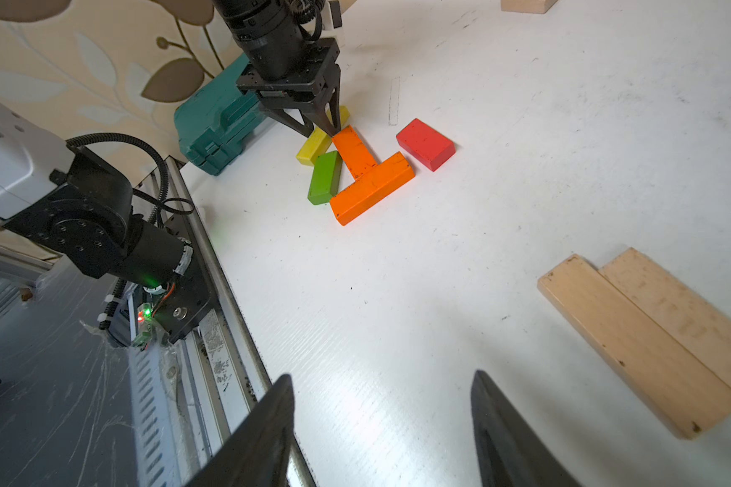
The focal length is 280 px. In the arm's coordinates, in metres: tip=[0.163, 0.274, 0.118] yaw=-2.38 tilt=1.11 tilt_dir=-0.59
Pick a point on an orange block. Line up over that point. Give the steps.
Orange block: pixel (389, 174)
Where the gripper would land: (444, 414)
Offset right in the picture ≈ -0.026 m
Offset up in the picture ≈ 0.191 m
Picture right, in the arm's axes = (cos(yaw), sin(yaw)) = (cos(-2.38), sin(-2.38)) = (-0.724, -0.690)
Picture up, in the arm's axes = (-sin(yaw), cos(yaw)) = (0.690, -0.724)
Move = offset right × picture right + offset up × picture up = -0.026 × (-0.724, -0.690) + 0.191 × (0.690, -0.724) = (0.151, -0.120) m
Target = tip + move = (0.163, 0.274) + (0.151, -0.120) = (0.314, 0.154) m
Distance to move = √(0.151² + (-0.120)²) = 0.193 m
Lined up already (within 0.02 m)? 0.193 ≥ 0.02, so no
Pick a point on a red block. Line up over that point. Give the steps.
Red block: pixel (431, 148)
Where the gripper would land: (444, 414)
Offset right in the picture ≈ 0.019 m (as if seen from straight overhead; perspective puts the point's pixel left of the landing spot)
Offset up in the picture ≈ 0.206 m
Picture right, in the arm's axes = (cos(yaw), sin(yaw)) = (cos(-2.38), sin(-2.38)) = (-0.724, -0.690)
Picture up, in the arm's axes = (-sin(yaw), cos(yaw)) = (0.690, -0.724)
Move = offset right × picture right + offset up × picture up = 0.019 × (-0.724, -0.690) + 0.206 × (0.690, -0.724) = (0.128, -0.162) m
Target = tip + move = (0.163, 0.274) + (0.128, -0.162) = (0.291, 0.112) m
Distance to move = √(0.128² + (-0.162)²) = 0.206 m
Lined up already (within 0.02 m)? 0.206 ≥ 0.02, so no
